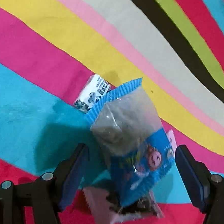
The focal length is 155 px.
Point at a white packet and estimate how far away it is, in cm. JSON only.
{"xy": [94, 93], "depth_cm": 12.3}
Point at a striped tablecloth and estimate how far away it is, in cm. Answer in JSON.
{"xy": [8, 73], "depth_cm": 8.9}
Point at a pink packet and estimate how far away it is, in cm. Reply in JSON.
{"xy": [109, 214], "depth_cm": 9.7}
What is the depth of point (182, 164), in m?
0.097
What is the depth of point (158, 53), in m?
0.220
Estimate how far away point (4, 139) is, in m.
0.079
